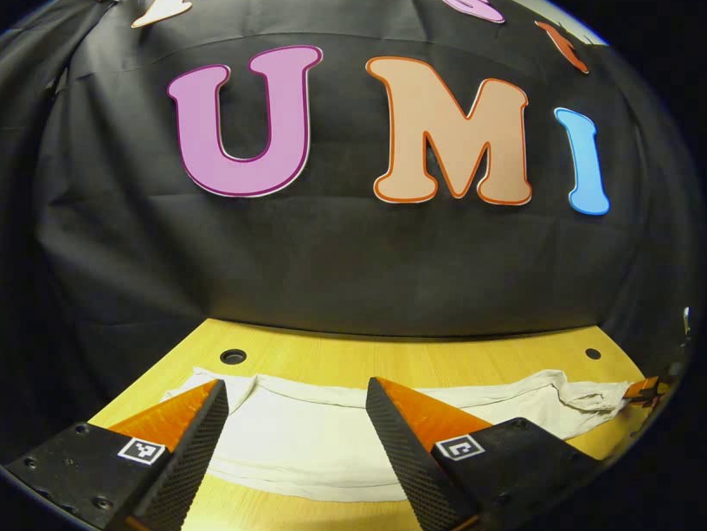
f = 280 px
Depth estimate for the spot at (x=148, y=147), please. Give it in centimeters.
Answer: Its depth is about 31.5 centimeters.
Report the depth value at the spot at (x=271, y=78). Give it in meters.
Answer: Close to 0.274 meters.
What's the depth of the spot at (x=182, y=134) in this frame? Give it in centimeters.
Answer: 31.3 centimeters, roughly.
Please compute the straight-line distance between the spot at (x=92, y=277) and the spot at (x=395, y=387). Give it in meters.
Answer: 0.602 meters
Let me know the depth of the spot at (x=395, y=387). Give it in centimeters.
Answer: Somewhere near 12.9 centimeters.
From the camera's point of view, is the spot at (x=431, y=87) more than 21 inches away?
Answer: no
